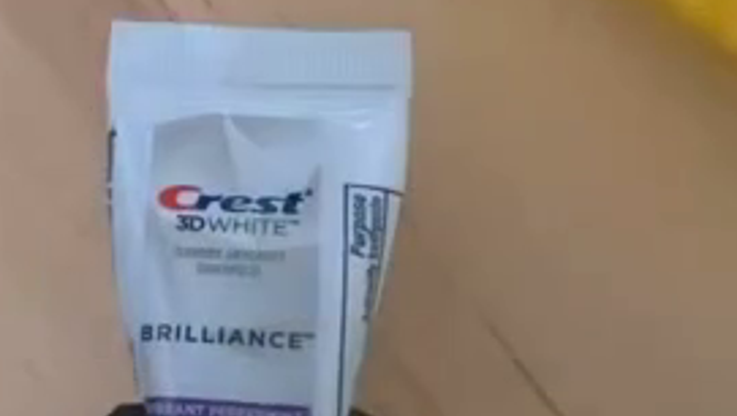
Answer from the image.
Along the camera's viewing axis, the white Crest toothpaste tube at x=256, y=379 is 0.088 m out.
The image puts the point at x=322, y=251 at a depth of 0.090 m.
The distance from the white Crest toothpaste tube at x=256, y=379 to the point at x=730, y=382 is 0.086 m.
The image puts the point at x=656, y=273 at a depth of 0.146 m.
The point at x=694, y=338 sits 0.145 m from the camera.
From the lens, the point at x=164, y=398 is about 0.085 m away.
Of the point at x=344, y=284 and the point at x=730, y=382, the lower depth value goes to the point at x=344, y=284.
